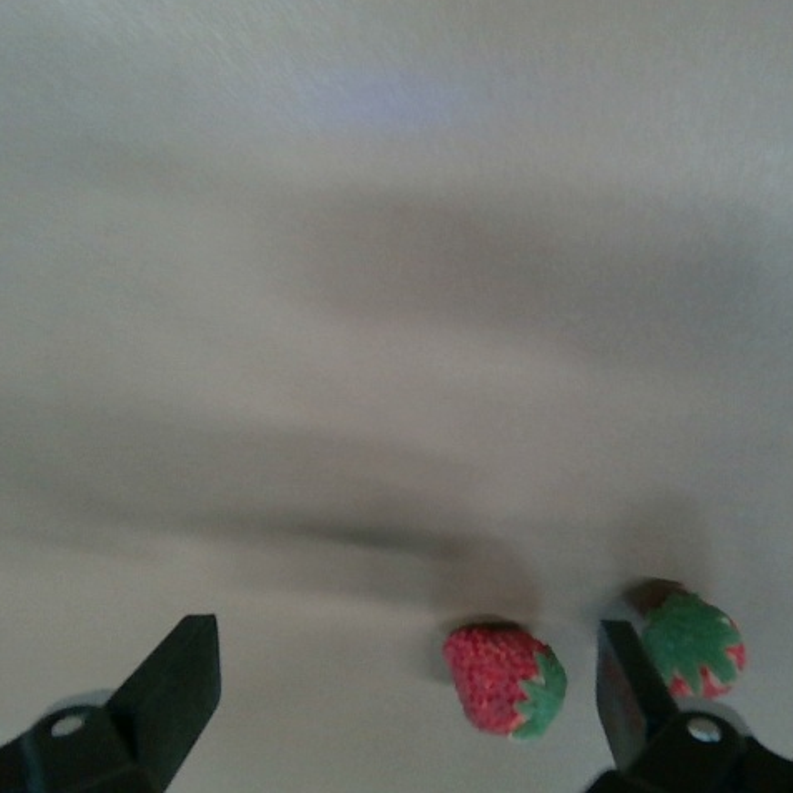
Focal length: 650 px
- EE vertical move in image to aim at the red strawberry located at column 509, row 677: down
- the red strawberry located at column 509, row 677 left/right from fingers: right 1 inch
